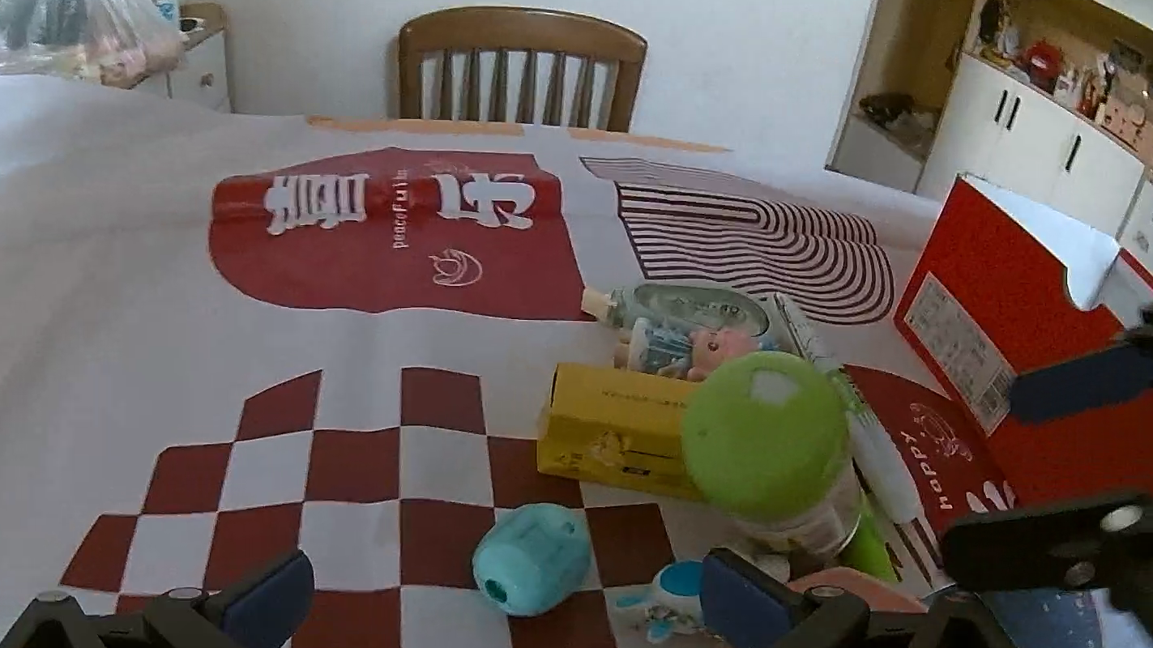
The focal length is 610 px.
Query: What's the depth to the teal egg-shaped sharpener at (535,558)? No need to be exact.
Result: Approximately 17cm.
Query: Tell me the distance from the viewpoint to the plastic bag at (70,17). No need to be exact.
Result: Its depth is about 45cm.
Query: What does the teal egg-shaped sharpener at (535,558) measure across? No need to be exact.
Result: Looks like 4cm.
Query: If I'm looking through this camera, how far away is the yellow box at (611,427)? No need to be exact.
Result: The camera is 20cm from the yellow box at (611,427).
